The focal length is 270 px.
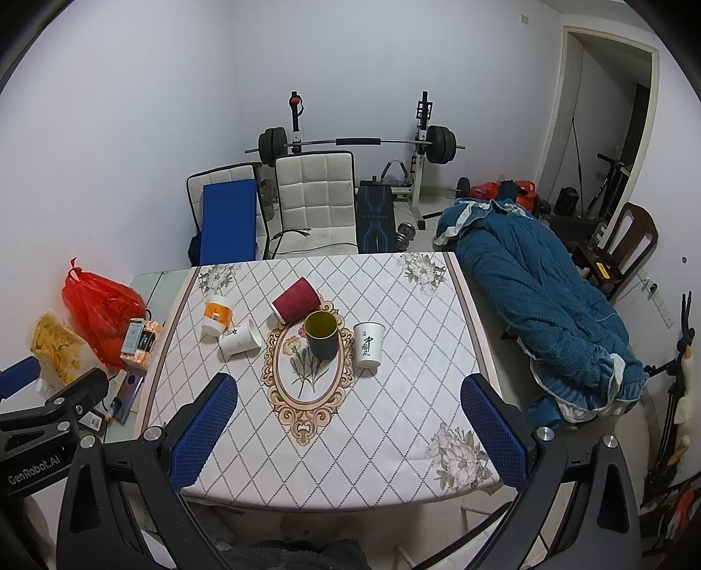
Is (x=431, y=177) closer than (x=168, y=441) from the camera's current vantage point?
No

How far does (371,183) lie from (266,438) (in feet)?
7.238

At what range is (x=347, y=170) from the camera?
4.042 feet

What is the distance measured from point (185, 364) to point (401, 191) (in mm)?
2275

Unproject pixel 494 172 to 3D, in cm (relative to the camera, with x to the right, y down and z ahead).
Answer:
(150.5, -127.6, 226.1)

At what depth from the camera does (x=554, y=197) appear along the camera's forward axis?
7.711 feet

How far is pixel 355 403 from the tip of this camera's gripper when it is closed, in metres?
0.453

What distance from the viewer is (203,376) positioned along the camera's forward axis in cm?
57.6

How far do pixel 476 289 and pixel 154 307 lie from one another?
1.777 meters

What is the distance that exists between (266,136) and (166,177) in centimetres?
95.7

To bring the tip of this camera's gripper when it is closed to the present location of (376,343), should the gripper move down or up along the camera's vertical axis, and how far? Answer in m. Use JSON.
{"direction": "down", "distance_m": 0.061}

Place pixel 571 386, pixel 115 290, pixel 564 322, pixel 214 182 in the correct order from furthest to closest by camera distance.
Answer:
1. pixel 214 182
2. pixel 564 322
3. pixel 571 386
4. pixel 115 290

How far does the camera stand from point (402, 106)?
5.862 feet

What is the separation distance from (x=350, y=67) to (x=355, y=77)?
0.325ft

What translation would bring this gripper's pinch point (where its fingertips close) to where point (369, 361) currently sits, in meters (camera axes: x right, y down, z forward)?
(0.044, 0.098, 0.429)

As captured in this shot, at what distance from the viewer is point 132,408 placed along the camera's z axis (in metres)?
0.496

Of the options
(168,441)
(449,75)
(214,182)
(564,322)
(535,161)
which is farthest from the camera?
(535,161)

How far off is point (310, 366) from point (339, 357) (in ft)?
0.231

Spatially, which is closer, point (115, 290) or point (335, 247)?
point (115, 290)

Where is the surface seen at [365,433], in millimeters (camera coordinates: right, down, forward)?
(36, 274, 497)

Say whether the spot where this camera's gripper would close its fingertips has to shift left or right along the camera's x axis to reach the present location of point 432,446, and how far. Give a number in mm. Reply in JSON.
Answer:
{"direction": "right", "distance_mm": 171}

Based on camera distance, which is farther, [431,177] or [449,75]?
[431,177]

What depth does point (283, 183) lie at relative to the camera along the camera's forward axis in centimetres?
126.1

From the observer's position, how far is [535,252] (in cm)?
132.8

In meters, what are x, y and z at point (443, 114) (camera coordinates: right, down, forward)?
(0.817, -1.570, 1.829)

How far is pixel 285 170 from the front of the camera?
3.995 ft

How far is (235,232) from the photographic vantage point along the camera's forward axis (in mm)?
1207
